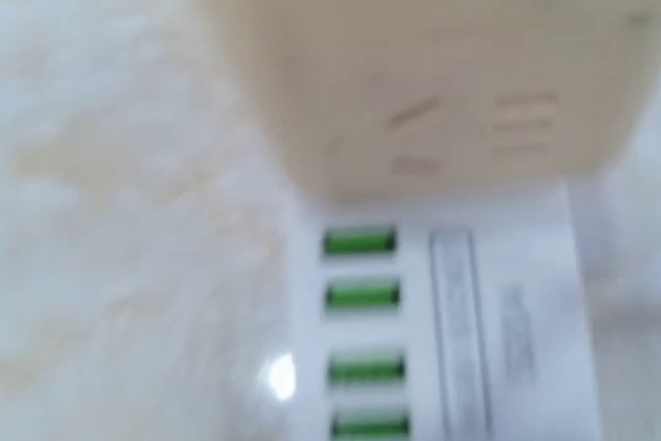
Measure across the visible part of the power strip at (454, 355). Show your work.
True span ~ 4.8 cm
Endpoints: (295, 366), (590, 346)
Apparent span = sqrt((590 - 295)**2 + (366 - 346)**2) = 296 px
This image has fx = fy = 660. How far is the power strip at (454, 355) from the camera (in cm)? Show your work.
Depth = focal length * true span / apparent span = 660 * 4.8 / 296 = 10.7 cm
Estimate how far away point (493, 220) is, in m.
0.109
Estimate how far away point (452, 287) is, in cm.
10.6
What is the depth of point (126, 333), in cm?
13.6
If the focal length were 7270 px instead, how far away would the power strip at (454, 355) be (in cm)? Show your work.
Depth = focal length * true span / apparent span = 7270 * 4.8 / 296 = 117.9 cm
